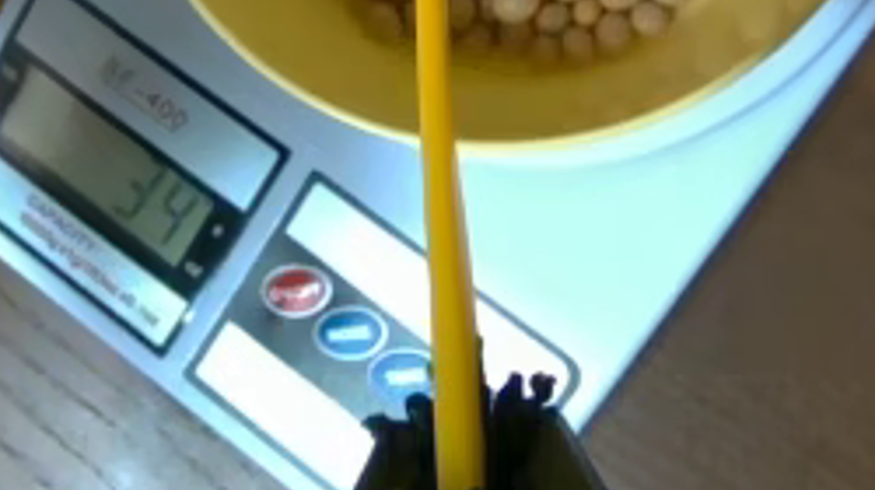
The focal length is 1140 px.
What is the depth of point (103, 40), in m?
0.242
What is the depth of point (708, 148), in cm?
21.6
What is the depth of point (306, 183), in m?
0.233
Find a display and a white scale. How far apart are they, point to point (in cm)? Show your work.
Display: at (57, 131), depth ≈ 24.7 cm
White scale: at (197, 211), depth ≈ 24.0 cm
Offset across the image ≈ 3.6 cm
Depth offset = 24.7 − 24.0 = 0.7 cm
Straight-line distance = √(offset across the image² + depth offset²) = √(3.6² + 0.7²) = 3.7 cm
